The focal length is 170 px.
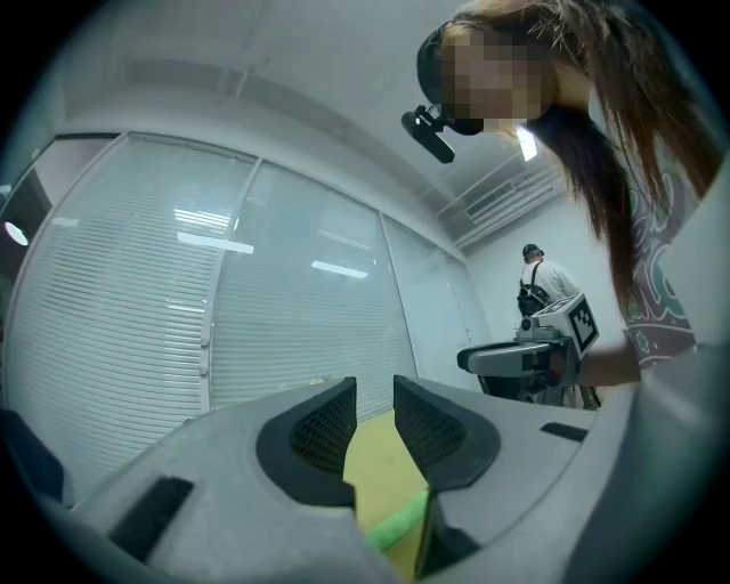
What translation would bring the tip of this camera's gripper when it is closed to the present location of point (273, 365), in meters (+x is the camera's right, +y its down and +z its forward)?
(-0.368, 0.223, 0.454)

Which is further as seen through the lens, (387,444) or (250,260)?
(250,260)

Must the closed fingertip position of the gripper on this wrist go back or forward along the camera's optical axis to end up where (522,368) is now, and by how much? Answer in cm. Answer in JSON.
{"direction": "forward", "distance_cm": 2.8}

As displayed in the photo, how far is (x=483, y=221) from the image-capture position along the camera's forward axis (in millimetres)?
2371

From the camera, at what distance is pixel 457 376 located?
1.305m

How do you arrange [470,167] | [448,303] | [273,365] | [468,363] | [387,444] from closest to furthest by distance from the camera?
1. [468,363]
2. [387,444]
3. [273,365]
4. [448,303]
5. [470,167]

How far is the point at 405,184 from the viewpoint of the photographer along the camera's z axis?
226.2 cm

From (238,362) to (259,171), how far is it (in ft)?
3.549

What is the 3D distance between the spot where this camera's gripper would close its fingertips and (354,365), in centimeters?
73.5

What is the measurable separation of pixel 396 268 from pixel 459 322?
97.2 centimetres

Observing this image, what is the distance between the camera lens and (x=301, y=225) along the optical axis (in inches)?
35.49

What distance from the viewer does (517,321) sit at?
6.788 ft

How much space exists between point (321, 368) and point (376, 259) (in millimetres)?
813

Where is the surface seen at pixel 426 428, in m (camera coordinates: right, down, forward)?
(0.028, 0.069, 0.071)

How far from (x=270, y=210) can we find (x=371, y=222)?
0.790m

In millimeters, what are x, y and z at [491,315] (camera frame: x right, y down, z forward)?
(1912, 374, 2376)

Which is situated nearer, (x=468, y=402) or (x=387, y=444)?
(x=468, y=402)

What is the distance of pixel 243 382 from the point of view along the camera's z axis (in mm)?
477

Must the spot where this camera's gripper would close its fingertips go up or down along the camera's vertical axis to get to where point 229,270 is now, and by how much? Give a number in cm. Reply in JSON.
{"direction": "up", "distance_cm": 13.8}

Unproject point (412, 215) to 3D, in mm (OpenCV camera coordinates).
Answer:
(530, -958, 2005)

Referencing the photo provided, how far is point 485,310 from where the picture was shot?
2.461 meters

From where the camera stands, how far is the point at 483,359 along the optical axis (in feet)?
0.522

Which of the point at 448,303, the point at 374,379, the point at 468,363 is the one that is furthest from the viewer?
the point at 448,303

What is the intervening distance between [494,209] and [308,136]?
264.8 cm

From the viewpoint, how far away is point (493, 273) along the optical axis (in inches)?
98.54

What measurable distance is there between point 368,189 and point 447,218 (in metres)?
1.896

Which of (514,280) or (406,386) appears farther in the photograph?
(514,280)
